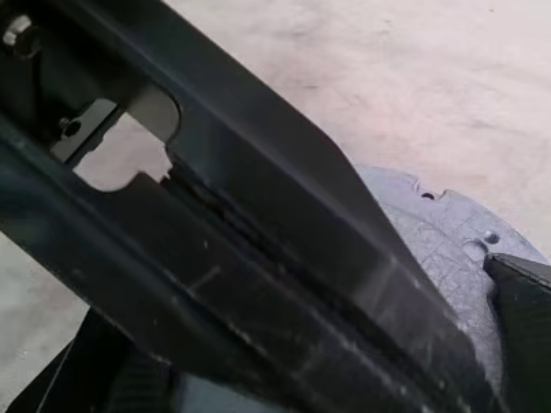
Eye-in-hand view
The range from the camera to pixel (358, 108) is 157 millimeters.
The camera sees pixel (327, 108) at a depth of 156 millimeters.
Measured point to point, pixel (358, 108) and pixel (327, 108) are 9 millimeters apart.
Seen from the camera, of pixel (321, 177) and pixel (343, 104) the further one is pixel (343, 104).
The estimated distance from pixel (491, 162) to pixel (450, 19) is 63 millimeters.
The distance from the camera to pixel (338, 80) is 164 millimeters.
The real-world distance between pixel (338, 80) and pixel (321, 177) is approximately 106 millimeters.
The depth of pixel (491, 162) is 148 millimeters.
